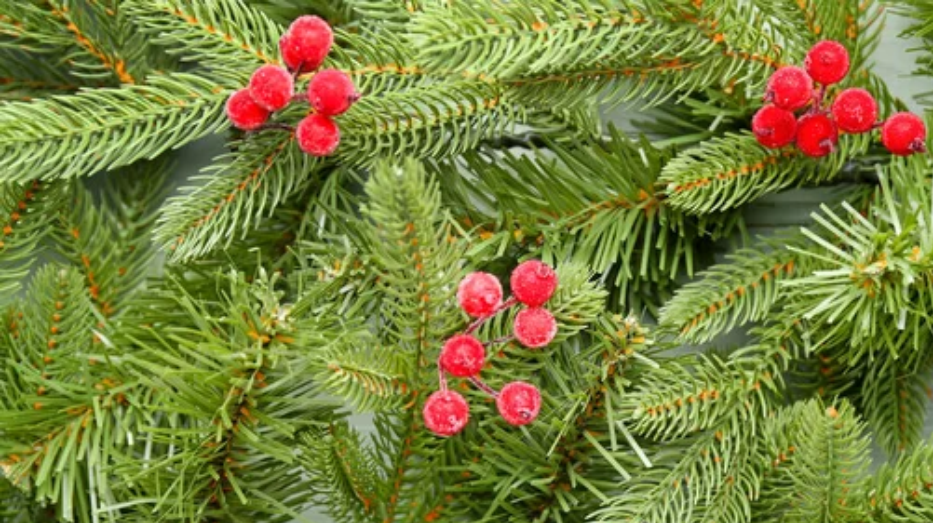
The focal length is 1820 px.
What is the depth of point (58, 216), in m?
0.572
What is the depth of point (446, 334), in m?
0.490
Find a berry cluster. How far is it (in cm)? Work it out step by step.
Location: (831, 114)
Endpoints: (766, 95), (926, 133)
Size in pixels = √((926 − 766)² + (133 − 95)²) = 164 px
Physical size ≈ 4.8 cm
Depth = focal length × physical size / size in pixels = 1820 × 4.8 / 164 = 53.3 cm
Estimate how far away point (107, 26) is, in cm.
58.4
